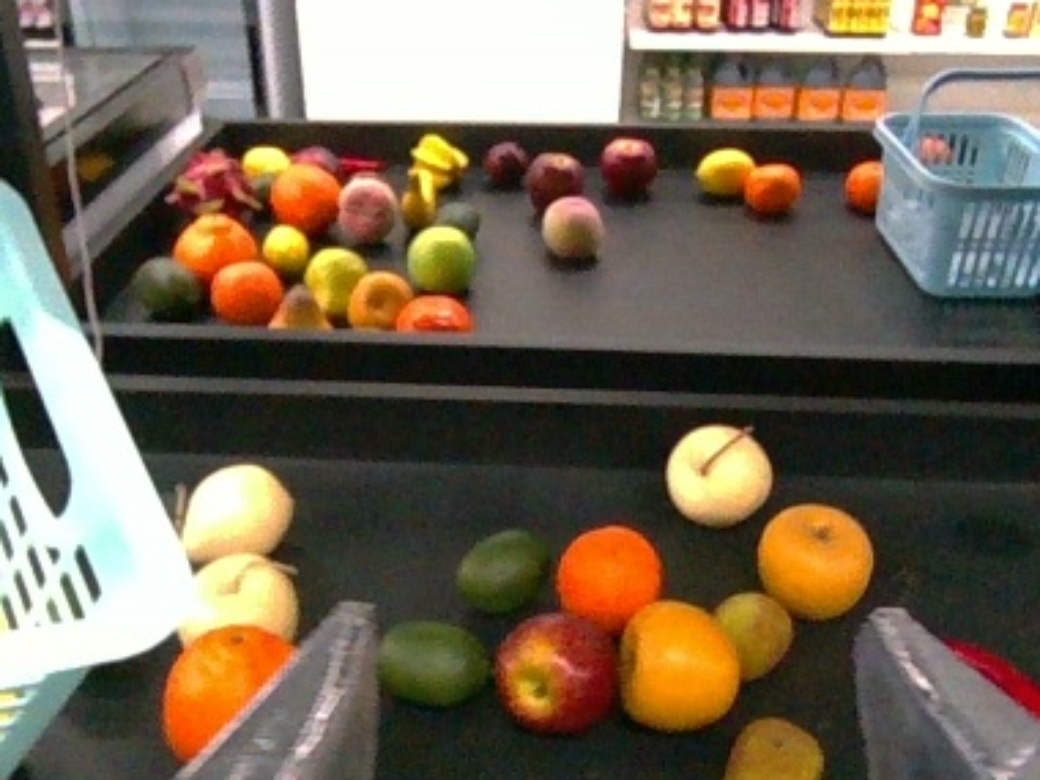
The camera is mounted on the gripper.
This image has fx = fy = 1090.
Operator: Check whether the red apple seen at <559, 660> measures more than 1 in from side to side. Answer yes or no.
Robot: yes
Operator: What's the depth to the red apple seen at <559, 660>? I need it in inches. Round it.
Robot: approximately 28 in
